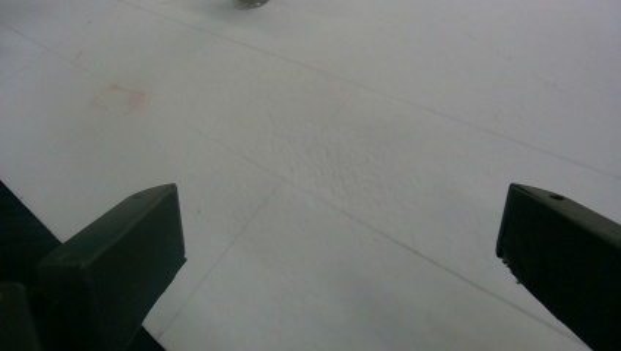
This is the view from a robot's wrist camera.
Could you estimate how far the surface at <138, 180> is from the camera?
Approx. 216 mm
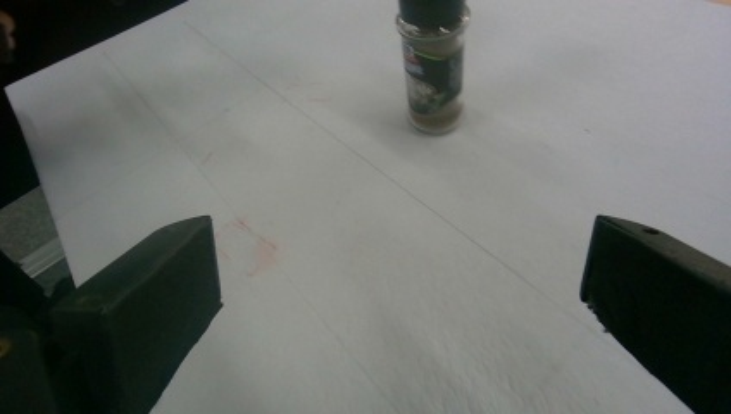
Could you estimate how far the surface at <450, 161> is from the camera?
Approx. 252 mm
